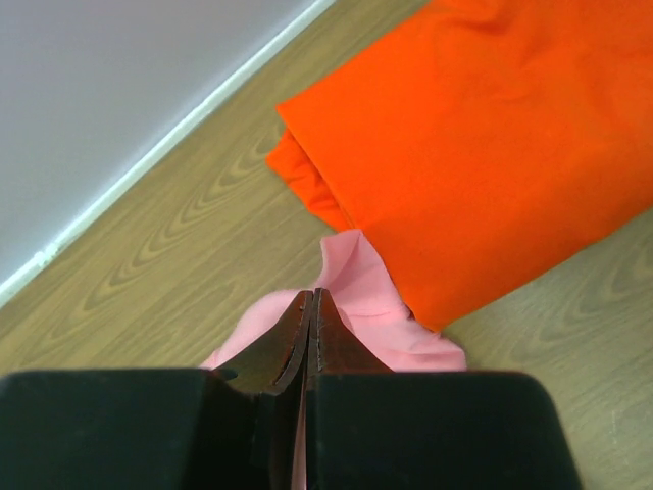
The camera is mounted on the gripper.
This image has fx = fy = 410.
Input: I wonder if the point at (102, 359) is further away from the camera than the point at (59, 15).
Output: yes
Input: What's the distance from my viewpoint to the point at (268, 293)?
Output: 311 mm
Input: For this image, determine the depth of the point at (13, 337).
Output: 389 mm
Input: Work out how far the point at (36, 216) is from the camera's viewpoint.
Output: 365 mm
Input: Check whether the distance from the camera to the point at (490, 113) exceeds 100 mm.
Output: yes
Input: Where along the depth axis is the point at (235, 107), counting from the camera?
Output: 351 mm
